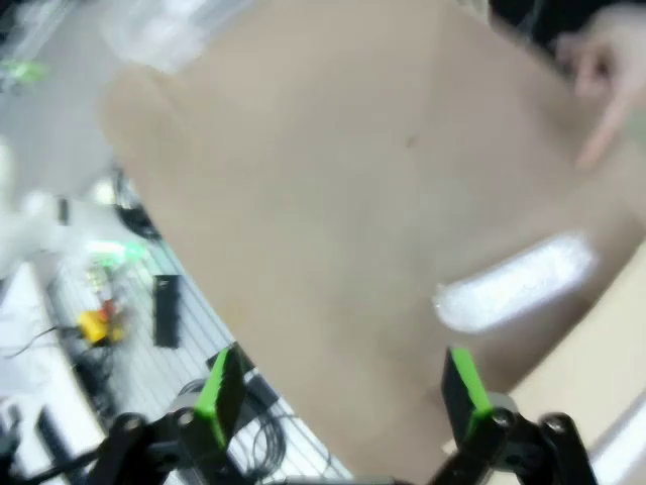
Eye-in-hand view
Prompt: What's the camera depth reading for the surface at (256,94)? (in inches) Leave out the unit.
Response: 20.6

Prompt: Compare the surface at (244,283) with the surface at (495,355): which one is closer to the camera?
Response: surface at (495,355)

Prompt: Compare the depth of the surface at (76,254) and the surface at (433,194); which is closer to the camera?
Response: surface at (433,194)

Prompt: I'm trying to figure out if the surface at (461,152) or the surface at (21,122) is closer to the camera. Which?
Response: surface at (461,152)

